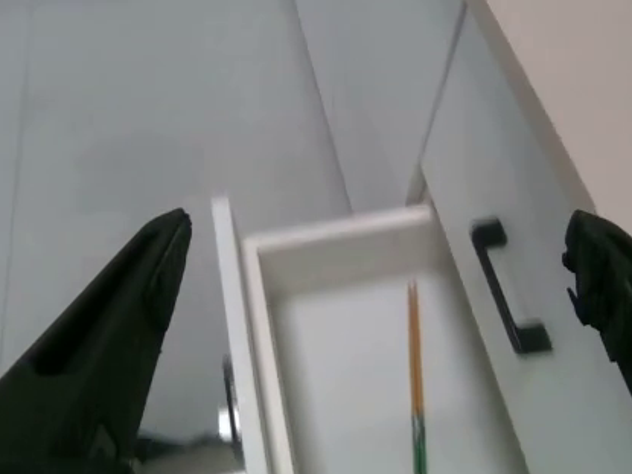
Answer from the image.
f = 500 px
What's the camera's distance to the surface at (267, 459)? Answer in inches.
15.7
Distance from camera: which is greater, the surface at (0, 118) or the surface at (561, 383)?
surface at (0, 118)
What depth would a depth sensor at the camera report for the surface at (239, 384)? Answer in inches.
16.2
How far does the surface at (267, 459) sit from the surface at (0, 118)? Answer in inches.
47.5
